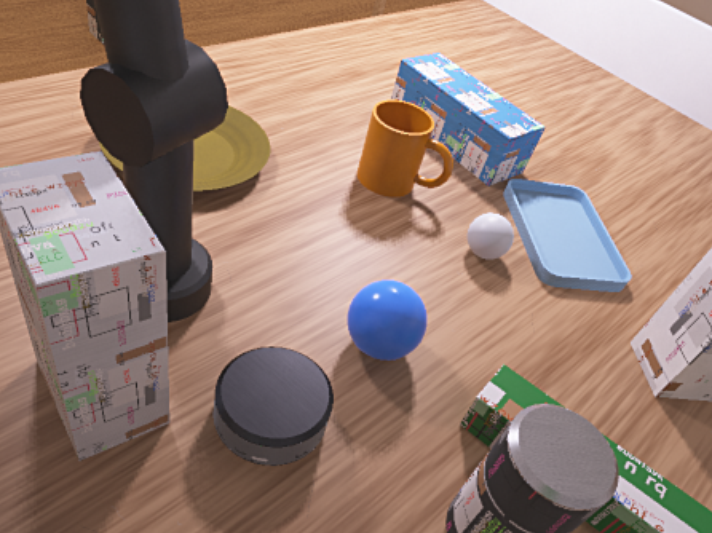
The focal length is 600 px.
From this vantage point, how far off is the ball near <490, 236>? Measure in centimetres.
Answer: Roughly 60.4cm
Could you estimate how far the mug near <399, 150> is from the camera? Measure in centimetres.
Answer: Roughly 63.9cm
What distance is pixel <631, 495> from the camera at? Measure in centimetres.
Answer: Roughly 41.6cm
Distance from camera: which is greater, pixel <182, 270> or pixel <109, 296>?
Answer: Pixel <182, 270>
